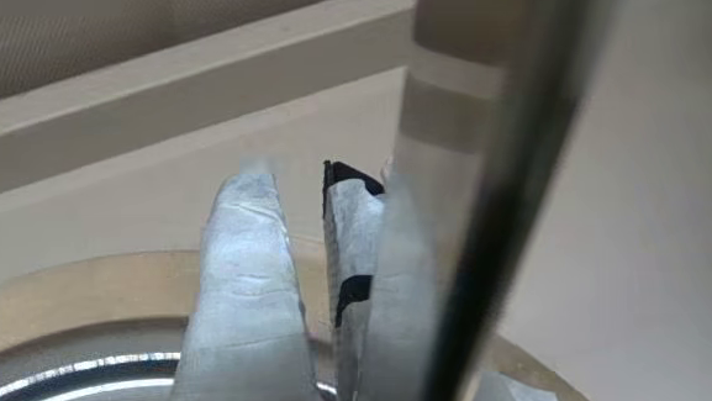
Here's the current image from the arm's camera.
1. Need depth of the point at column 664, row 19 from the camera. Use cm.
It's roughly 32.8 cm from the lens.
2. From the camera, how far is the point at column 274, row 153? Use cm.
The camera is 28.1 cm from the point at column 274, row 153.
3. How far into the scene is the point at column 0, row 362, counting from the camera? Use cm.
The depth is 22.2 cm.
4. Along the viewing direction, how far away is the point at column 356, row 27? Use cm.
That's 28.2 cm.
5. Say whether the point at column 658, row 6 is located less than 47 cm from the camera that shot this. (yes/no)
Yes
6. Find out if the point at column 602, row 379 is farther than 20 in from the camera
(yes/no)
No
